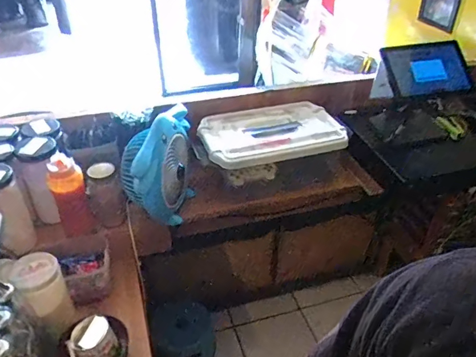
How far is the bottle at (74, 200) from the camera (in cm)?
96.1
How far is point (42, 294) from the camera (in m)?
0.796
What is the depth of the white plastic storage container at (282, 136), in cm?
114.6
